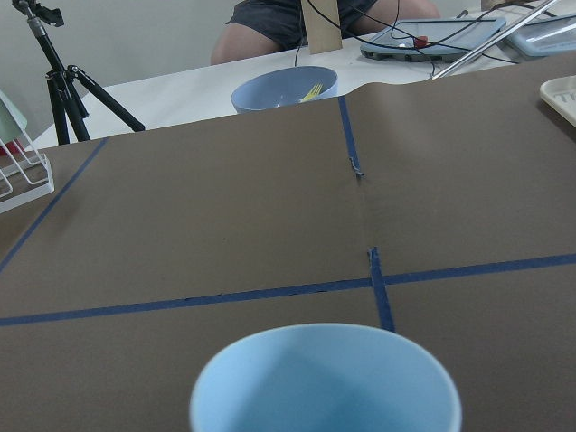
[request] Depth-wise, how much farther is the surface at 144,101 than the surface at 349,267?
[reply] 76.2 centimeters.
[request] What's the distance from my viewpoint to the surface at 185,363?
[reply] 31.0 centimeters.
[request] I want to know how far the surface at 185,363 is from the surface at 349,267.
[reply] 15.3 centimeters.
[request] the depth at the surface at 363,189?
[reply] 45.2 centimeters.
